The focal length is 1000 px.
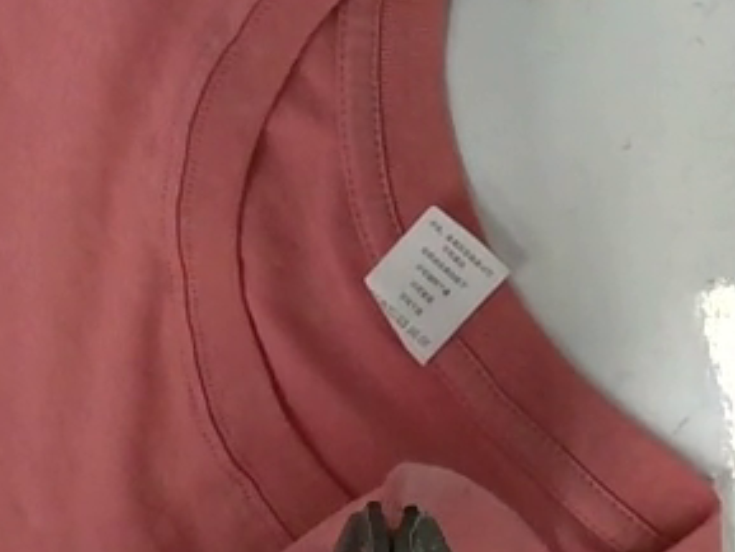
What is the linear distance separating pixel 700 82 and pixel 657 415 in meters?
0.081

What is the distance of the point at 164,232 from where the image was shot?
27.3 centimetres

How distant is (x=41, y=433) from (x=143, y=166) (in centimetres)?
8.4

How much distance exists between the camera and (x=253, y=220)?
0.267m

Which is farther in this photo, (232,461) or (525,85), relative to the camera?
(232,461)

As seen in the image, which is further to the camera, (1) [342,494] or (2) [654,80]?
(1) [342,494]

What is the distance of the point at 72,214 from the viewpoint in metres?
0.281

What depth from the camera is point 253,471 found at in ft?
0.892

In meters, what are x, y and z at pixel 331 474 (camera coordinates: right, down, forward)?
(-0.010, 0.054, 0.267)

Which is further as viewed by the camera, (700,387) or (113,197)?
(113,197)

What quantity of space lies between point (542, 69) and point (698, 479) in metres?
0.108

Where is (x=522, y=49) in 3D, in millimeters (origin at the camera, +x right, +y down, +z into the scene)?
(38, -54, 249)

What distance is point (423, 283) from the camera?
0.253 metres

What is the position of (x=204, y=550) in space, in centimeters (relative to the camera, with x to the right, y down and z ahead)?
(-4.6, 7.9, 27.9)

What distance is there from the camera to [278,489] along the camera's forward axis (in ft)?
0.886

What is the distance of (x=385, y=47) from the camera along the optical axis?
0.255 meters

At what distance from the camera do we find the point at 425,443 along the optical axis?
0.849 ft

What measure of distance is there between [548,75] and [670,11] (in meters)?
0.031

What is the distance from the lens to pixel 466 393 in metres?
0.255

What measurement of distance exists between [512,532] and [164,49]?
6.09 inches

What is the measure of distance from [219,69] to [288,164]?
0.097ft
